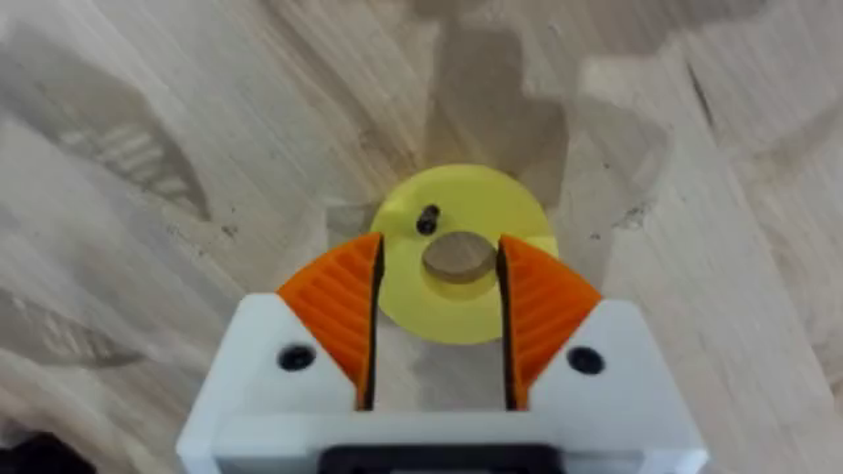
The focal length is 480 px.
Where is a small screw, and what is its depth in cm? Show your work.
Pixel: (426, 224)
Edges: (424, 235), (431, 204)
Apparent size = sqrt((431 - 424)**2 + (235 - 204)**2) = 32 px
True size ~ 1.4 cm
Depth = focal length * true size / apparent size = 480 * 1.4 / 32 = 21.0 cm
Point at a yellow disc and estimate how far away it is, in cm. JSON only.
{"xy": [445, 311], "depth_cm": 23.0}
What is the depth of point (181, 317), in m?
0.258
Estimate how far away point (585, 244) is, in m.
0.230
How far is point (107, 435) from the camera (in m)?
0.302
